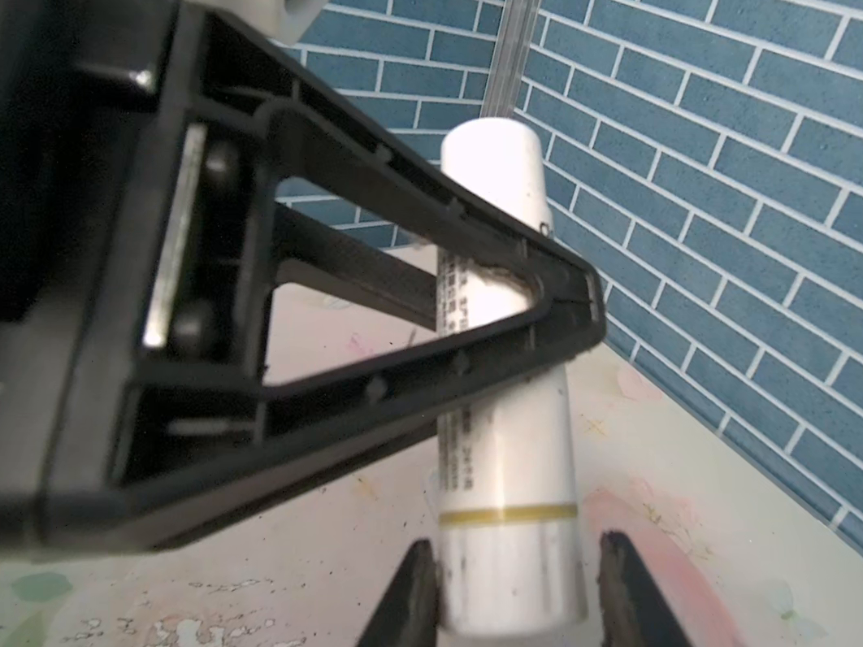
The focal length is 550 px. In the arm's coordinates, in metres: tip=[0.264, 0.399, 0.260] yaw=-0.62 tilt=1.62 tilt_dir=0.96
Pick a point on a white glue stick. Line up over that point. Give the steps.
White glue stick: at (511, 440)
Where the gripper would land: (505, 564)
Error right in the image ≈ -0.005 m
Error up in the image ≈ 0.007 m
Image right, in the arm's axes = (cos(yaw), sin(yaw)) = (cos(-0.62), sin(-0.62)) = (0.814, -0.581)
Image up, in the arm's axes = (-sin(yaw), cos(yaw)) = (0.581, 0.814)
Move = error right * image right + error up * image up = -0.005 * (0.814, -0.581) + 0.007 * (0.581, 0.814) = (0.000, 0.009) m
New position = tip + move = (0.264, 0.399) + (0.000, 0.009) = (0.264, 0.408) m
Length of the move = sqrt(0.000^2 + 0.009^2) = 0.009 m
Lined up before moving (within 0.02 m)? 0.009 < 0.02, so yes
